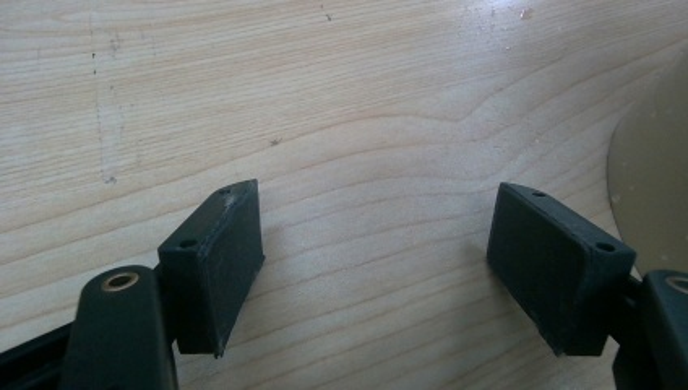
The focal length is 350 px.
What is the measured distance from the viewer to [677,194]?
0.104 meters

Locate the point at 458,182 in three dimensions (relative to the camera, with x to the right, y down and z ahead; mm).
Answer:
(41, -4, 125)

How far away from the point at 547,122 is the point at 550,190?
28mm

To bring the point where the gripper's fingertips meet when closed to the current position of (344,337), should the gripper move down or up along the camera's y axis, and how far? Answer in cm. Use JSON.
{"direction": "down", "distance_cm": 3.4}

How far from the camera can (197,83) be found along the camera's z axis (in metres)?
0.142

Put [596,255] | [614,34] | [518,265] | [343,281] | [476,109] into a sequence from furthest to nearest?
[614,34] → [476,109] → [343,281] → [518,265] → [596,255]

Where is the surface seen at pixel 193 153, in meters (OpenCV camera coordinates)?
(-0.055, -0.015, 0.128)

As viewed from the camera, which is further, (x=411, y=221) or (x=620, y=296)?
(x=411, y=221)

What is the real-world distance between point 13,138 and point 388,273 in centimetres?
14.5

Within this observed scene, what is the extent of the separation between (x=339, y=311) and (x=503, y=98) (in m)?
0.104

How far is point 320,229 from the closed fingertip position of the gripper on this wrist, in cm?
1.8

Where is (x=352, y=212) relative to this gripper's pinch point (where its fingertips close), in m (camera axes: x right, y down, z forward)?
(-0.007, -0.002, 0.006)

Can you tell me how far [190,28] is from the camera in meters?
0.157

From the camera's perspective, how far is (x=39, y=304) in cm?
10.4

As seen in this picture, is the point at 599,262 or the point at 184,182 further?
the point at 184,182

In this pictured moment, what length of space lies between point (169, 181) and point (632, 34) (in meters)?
0.206

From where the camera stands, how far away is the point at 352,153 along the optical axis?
12.9cm

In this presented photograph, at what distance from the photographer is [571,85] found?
0.144 meters

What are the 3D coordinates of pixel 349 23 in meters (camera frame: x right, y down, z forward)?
(0.002, -0.078, 0.159)

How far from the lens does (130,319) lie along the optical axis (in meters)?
0.054

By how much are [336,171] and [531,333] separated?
0.080m

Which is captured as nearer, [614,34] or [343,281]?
[343,281]

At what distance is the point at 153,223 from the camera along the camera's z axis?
0.116 metres

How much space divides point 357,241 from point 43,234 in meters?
0.102

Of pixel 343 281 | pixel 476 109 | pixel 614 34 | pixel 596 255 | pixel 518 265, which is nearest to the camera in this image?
pixel 596 255

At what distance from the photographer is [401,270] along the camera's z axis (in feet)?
0.367

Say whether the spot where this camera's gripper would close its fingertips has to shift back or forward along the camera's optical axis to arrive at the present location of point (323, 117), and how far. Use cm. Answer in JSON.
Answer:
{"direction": "forward", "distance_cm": 2.1}
